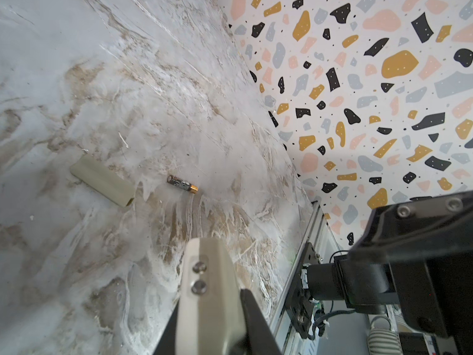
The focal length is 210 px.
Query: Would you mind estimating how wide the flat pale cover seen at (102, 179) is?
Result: 0.023 meters.
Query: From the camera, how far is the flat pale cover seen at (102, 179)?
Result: 0.199 meters.
